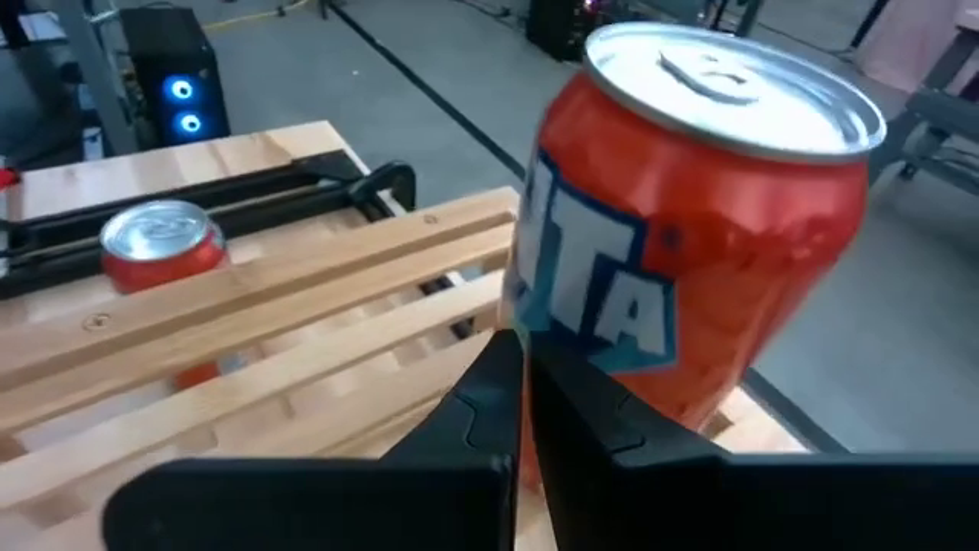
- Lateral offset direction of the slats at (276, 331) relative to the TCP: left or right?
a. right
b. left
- b.
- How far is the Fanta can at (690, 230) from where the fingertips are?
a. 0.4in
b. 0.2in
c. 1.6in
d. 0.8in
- c.
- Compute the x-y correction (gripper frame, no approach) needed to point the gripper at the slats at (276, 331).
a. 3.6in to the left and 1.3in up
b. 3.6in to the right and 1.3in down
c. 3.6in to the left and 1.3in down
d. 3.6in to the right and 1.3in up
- c.
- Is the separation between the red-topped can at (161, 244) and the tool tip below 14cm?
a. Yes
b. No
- b.
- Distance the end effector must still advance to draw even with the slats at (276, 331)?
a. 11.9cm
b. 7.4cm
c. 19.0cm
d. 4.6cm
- b.
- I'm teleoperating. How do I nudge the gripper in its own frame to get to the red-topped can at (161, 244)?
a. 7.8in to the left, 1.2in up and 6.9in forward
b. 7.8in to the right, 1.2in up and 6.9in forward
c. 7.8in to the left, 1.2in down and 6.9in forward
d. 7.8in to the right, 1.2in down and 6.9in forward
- c.
